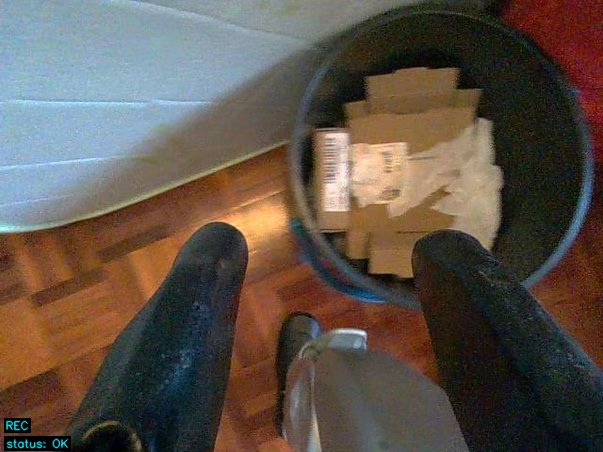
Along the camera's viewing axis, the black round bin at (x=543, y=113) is 0.387m out.
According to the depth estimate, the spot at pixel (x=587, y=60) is 0.325m from the camera.
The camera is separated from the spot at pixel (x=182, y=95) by 0.301m.
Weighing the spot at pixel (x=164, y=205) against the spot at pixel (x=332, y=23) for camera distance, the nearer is the spot at pixel (x=332, y=23).
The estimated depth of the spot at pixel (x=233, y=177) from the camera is 0.617m.
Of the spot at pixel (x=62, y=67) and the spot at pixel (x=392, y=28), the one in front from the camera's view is the spot at pixel (x=62, y=67).
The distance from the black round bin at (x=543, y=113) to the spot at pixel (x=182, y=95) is 0.353m.
